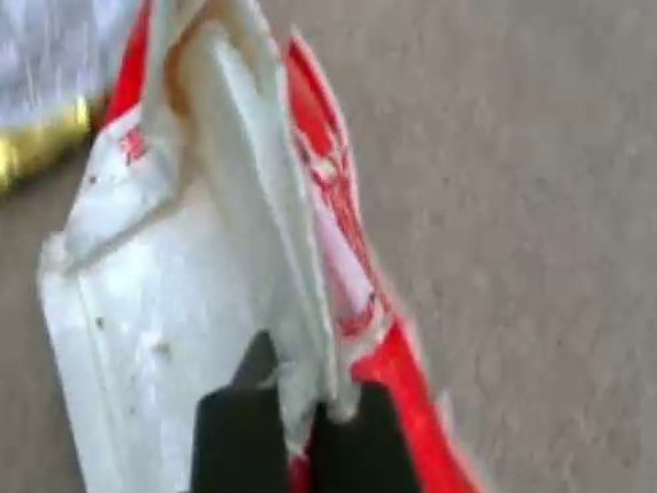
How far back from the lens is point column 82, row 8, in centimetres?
Estimated at 18.7 centimetres.

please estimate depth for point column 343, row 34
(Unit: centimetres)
About 25.0 centimetres from the camera.

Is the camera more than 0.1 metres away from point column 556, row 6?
Yep.

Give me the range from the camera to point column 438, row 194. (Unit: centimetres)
Roughly 22.4 centimetres from the viewpoint.

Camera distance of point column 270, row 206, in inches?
Depth: 5.0 inches.

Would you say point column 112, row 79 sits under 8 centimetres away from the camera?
Nope.

